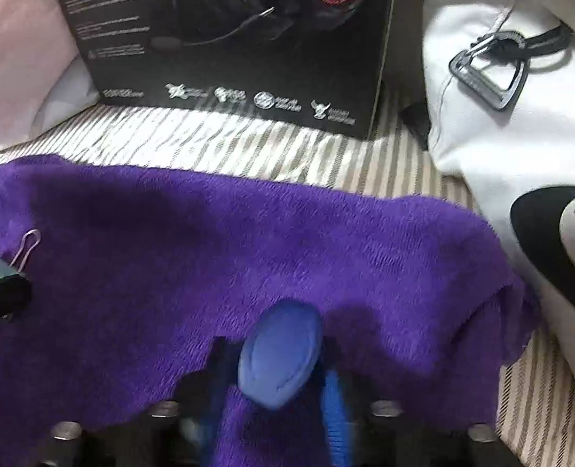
What is the true 3D distance from the spot at pixel (230, 30) to the spot at pixel (470, 12), in cm? Leave out the unit.
12.1
Camera distance of the spot at pixel (408, 221), in cm? Leave out the unit.
11.6
Can you tell how far the spot at pixel (389, 96) is from the camera, in cm? Leave out the unit.
22.0
Tell me the distance from the camera to the spot at pixel (499, 166). Use cm. Leave out the unit.
11.9
Quick check: how far is the spot at pixel (499, 166) from the spot at pixel (408, 221), in cm? Leave out the unit.
5.4
i need the depth for the spot at pixel (470, 12)
Use cm. Leave out the unit.
11.0
In this picture, how far from the camera is the spot at pixel (230, 30), in cm? Leave out the unit.
15.1
Estimate the distance from the camera to the spot at pixel (69, 325). Use cm. Leave out the unit.
13.0
